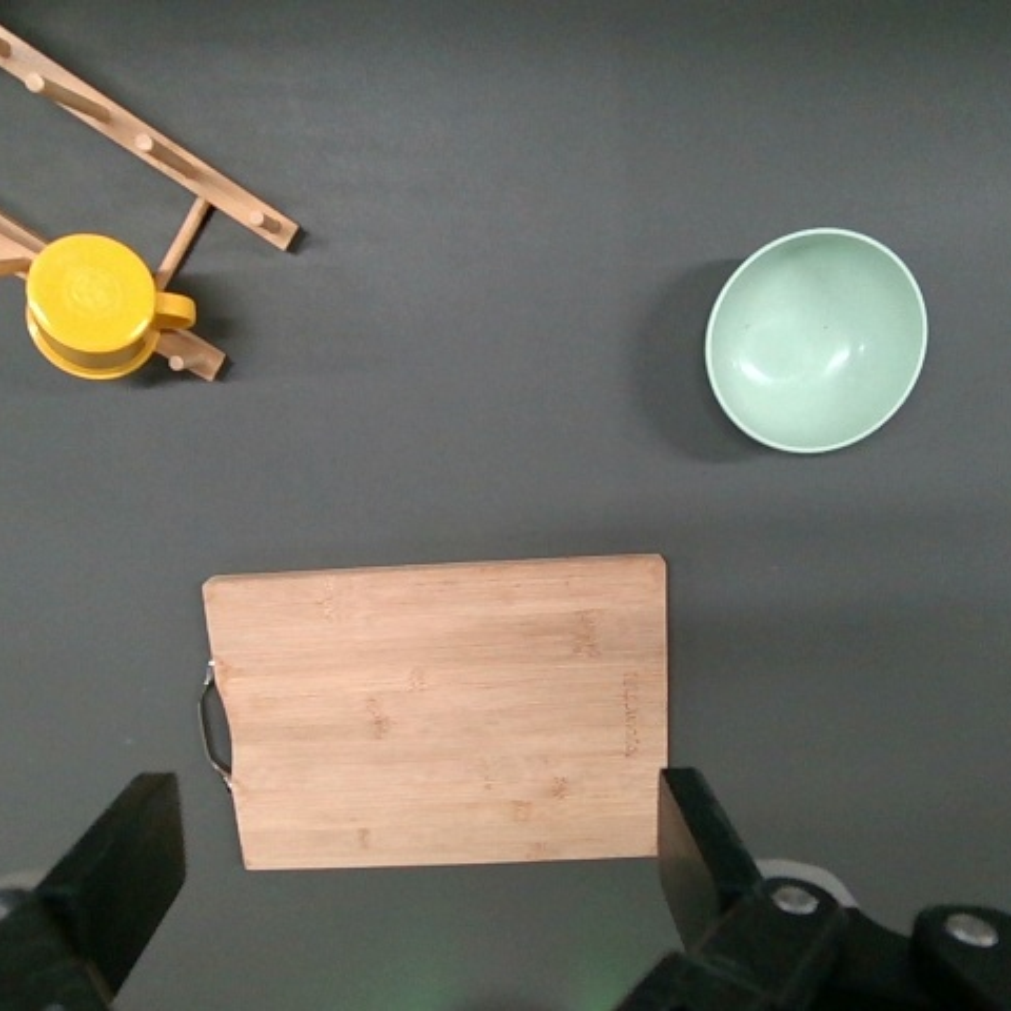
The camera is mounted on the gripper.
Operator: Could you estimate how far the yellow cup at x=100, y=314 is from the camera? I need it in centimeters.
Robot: 45.4
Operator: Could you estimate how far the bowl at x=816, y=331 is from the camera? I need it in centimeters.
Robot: 53.7
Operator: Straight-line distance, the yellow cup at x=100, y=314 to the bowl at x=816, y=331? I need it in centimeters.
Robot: 44.3
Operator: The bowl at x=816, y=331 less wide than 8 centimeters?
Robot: no
